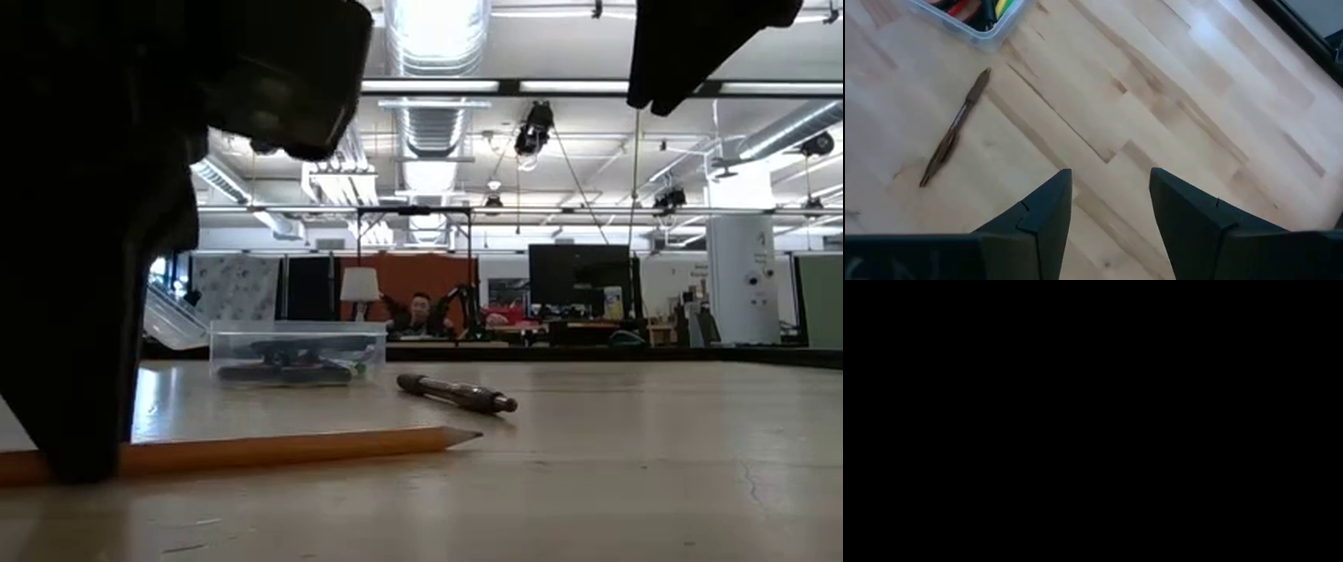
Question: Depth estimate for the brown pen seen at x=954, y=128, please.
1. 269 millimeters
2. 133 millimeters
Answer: 1

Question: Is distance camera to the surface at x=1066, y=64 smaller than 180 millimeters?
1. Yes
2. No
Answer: 2

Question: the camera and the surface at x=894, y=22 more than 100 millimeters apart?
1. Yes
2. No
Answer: 1

